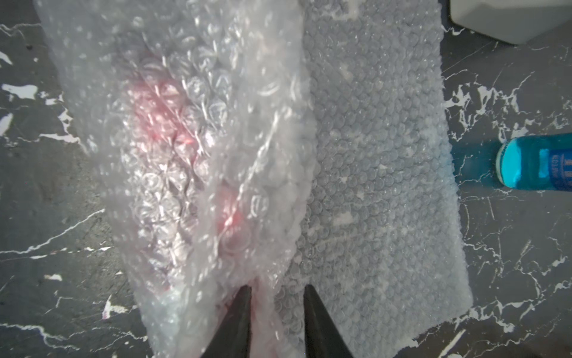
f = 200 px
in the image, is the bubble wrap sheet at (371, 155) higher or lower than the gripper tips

higher

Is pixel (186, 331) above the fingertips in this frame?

no

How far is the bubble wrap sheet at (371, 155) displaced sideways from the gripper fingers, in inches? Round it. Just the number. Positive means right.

3

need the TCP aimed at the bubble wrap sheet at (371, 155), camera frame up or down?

up

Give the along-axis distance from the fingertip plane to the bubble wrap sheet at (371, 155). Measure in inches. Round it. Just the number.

4

